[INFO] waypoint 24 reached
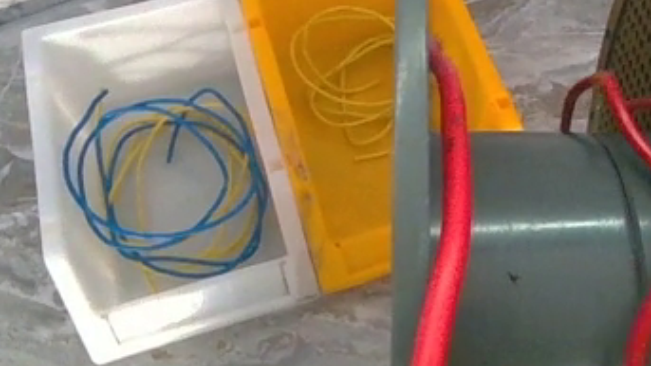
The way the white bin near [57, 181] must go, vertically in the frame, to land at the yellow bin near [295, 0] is up.
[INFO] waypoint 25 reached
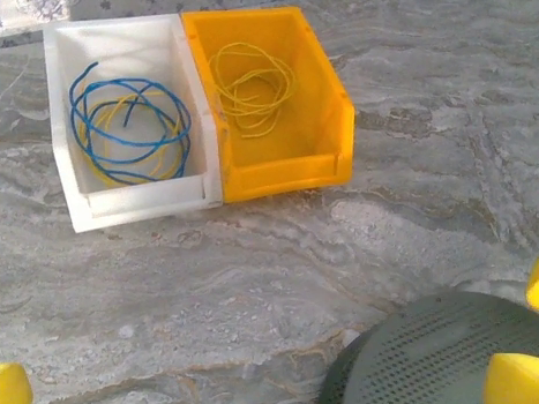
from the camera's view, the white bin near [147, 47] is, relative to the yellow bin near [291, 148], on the left.
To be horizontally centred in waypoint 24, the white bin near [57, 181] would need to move right.
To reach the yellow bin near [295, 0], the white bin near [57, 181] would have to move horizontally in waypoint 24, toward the right.
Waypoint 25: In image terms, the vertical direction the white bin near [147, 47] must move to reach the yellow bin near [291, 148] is down.
